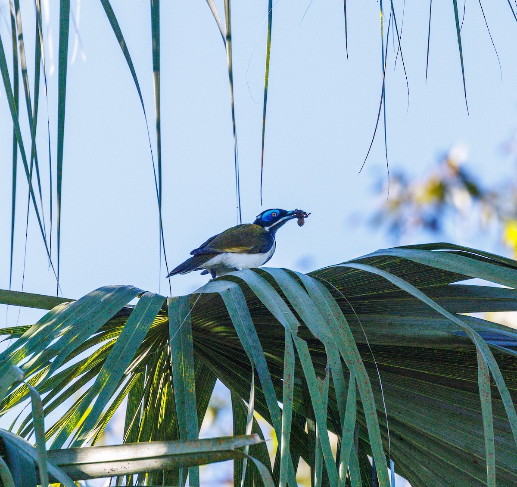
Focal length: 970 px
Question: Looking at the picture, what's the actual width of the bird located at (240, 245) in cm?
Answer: 8

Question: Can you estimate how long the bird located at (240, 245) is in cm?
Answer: 27

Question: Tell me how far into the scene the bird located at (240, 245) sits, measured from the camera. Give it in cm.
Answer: 167

